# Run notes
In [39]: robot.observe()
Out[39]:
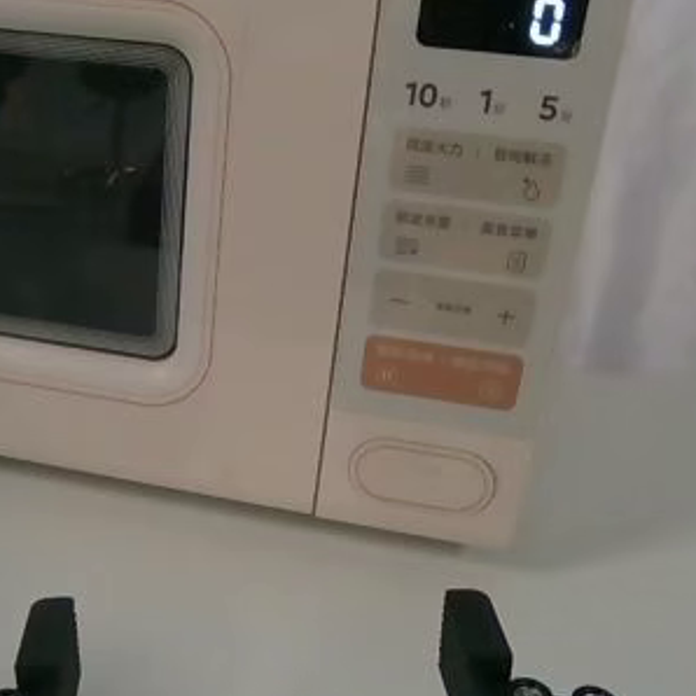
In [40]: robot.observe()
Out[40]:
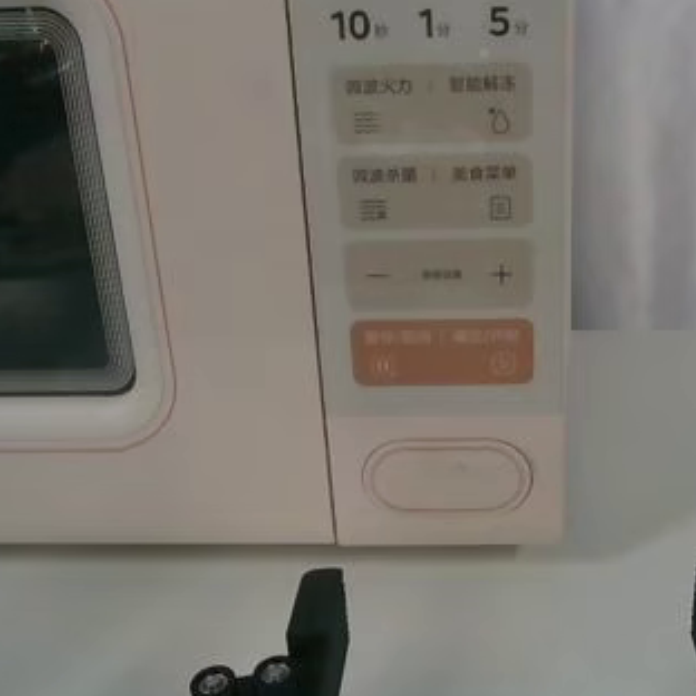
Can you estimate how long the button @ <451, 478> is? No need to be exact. 6 cm.
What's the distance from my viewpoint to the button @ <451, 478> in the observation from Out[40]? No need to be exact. 30 cm.
